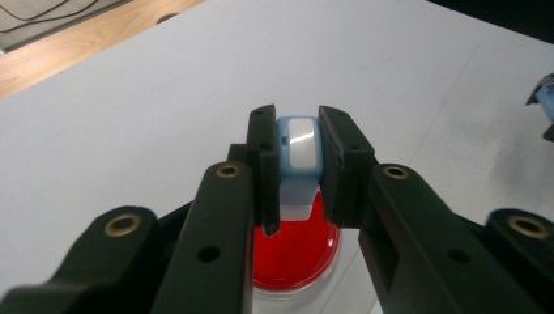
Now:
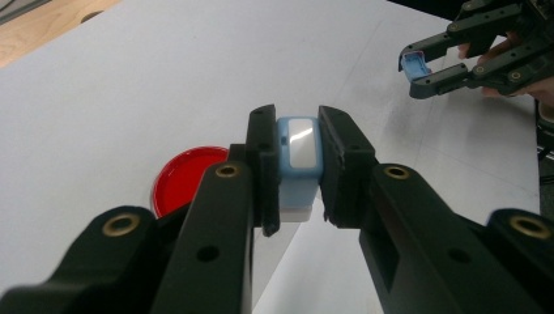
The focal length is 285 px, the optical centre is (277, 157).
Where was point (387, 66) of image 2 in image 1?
[489, 97]
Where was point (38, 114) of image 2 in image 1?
[105, 113]
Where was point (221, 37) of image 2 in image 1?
[298, 48]
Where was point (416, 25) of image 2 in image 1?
[523, 52]
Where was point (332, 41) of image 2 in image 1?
[422, 63]
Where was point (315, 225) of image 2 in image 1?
hidden
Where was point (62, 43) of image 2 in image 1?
[137, 42]
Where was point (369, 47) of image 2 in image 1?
[465, 74]
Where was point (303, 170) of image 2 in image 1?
moved
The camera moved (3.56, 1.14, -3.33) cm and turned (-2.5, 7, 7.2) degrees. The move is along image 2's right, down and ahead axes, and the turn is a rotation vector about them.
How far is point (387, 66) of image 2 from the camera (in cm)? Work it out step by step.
Same point in image 1: (489, 97)
Lens distortion: small
Without the rotation = (489, 97) rotated by (2.5, -7, -7.2) degrees = (432, 67)
Disparity in x = 432 − 387 = 45 px
Pixels from centre = 432 − 277 = 155 px
Depth = (focal length × move right − pixels from centre × move ahead) / disparity = (285 × 3.56 − 155 × (-3.33)) / 45 = (1014.6 − (-516.15)) / 45 = 1530.75 / 45 = 34.0 cm
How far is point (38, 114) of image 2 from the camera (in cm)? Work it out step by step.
Same point in image 1: (105, 113)
Lens distortion: small
Without the rotation = (105, 113) rotated by (2.5, -7, -7.2) degrees = (47, 122)
Disparity in x = 47 − 38 = 9 px, too small to triangulate
Depth ≈ 24.5 cm
